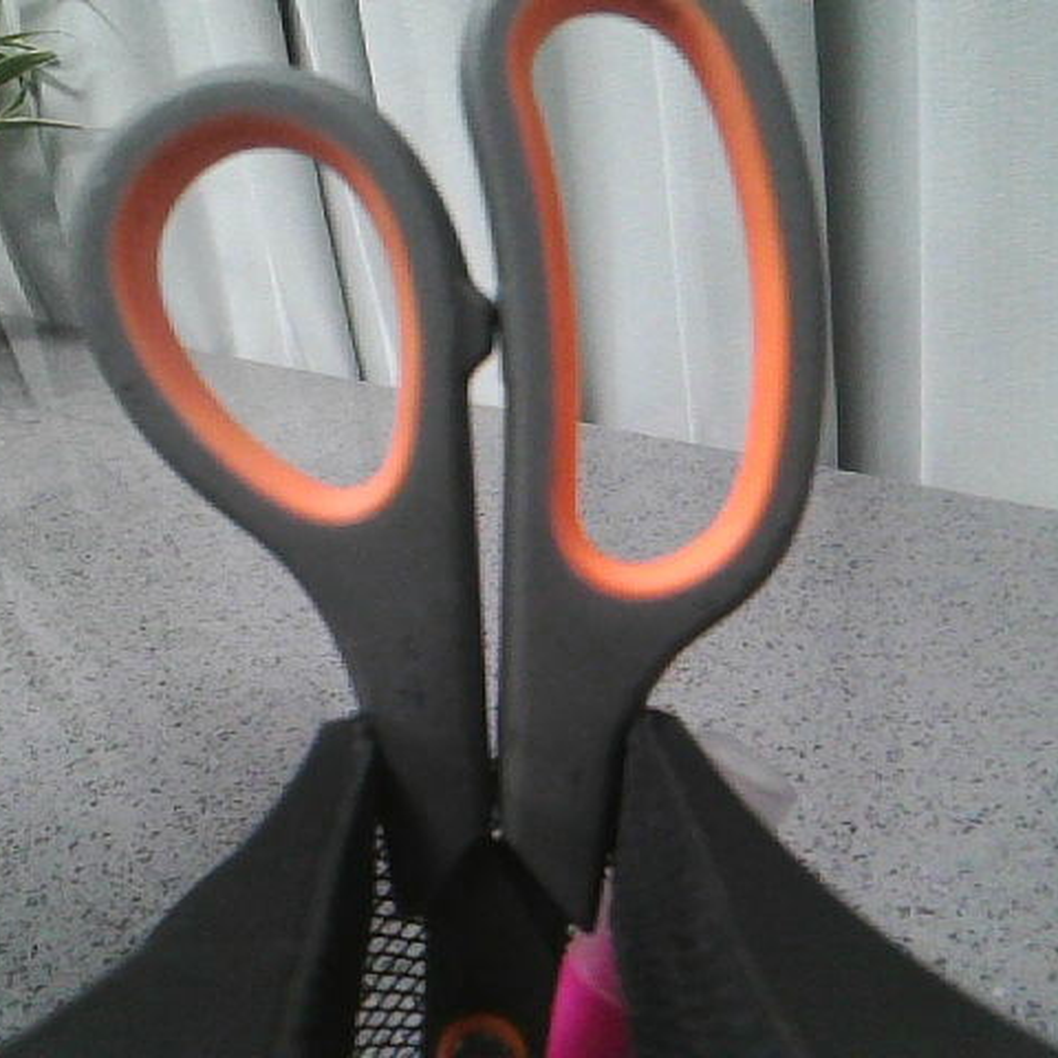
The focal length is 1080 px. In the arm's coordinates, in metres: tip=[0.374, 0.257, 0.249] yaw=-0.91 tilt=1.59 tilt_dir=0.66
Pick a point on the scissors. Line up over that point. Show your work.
Scissors: pixel (457, 620)
Spot straight below the gripper: (512, 799)
Gap right in the picture ≈ -0.002 m
Gap up in the picture ≈ -0.010 m (as if seen from straight overhead; perspective puts the point's pixel above the landing spot)
Picture right, in the arm's axes = (cos(yaw), sin(yaw)) = (cos(-0.91), sin(-0.91)) = (0.614, -0.790)
Picture up, in the arm's axes = (-sin(yaw), cos(yaw)) = (0.790, 0.614)
Move = gap right * picture right + gap up * picture up = -0.002 * (0.614, -0.790) + (-0.010) * (0.790, 0.614) = (-0.009, -0.005) m
New position = tip + move = (0.374, 0.257) + (-0.009, -0.005) = (0.365, 0.252) m
Length of the move = sqrt((-0.009)^2 + (-0.005)^2) = 0.010 m
Already lined up (within 0.02 m)? 0.010 < 0.02, so yes
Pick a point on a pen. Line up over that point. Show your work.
Pen: pixel (591, 1003)
Spot straight below the gripper: (512, 799)
Gap right in the picture ≈ 0.004 m
Gap up in the picture ≈ 0.003 m
Picture right, in the arm's axes = (cos(yaw), sin(yaw)) = (cos(-0.91), sin(-0.91)) = (0.614, -0.790)
Picture up, in the arm's axes = (-sin(yaw), cos(yaw)) = (0.790, 0.614)
Move = gap right * picture right + gap up * picture up = 0.004 * (0.614, -0.790) + 0.003 * (0.790, 0.614) = (0.005, -0.001) m
New position = tip + move = (0.374, 0.257) + (0.005, -0.001) = (0.379, 0.256) m
Length of the move = sqrt(0.005^2 + (-0.001)^2) = 0.005 m
Already lined up (within 0.02 m)? 0.005 < 0.02, so yes
